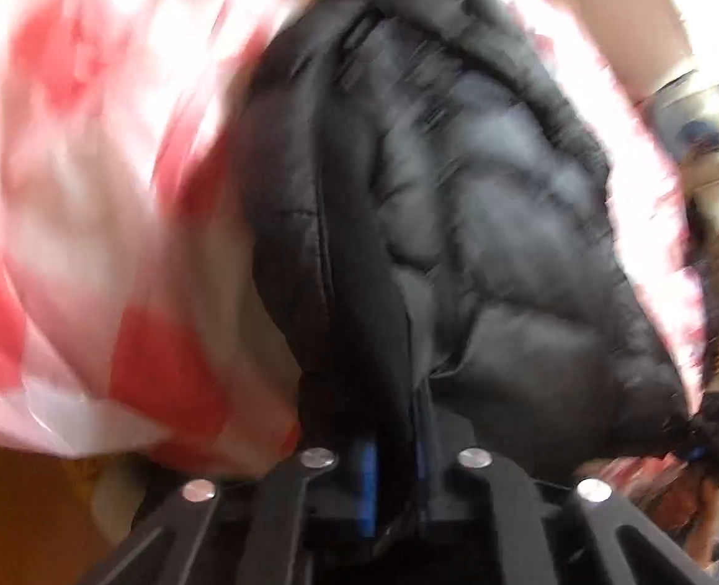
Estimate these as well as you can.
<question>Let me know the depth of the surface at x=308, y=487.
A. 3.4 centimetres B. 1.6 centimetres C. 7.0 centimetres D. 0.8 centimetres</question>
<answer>C.</answer>
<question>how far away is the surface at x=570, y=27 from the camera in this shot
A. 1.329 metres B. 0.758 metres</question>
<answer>B.</answer>
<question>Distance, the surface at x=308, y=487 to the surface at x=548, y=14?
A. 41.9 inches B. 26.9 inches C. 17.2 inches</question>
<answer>A.</answer>
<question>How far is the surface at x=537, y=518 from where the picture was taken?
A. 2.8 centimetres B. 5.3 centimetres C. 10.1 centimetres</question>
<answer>B.</answer>
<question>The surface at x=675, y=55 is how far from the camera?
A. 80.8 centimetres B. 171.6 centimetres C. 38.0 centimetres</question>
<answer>A.</answer>
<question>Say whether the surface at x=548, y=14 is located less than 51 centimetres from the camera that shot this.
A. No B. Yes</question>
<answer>A.</answer>
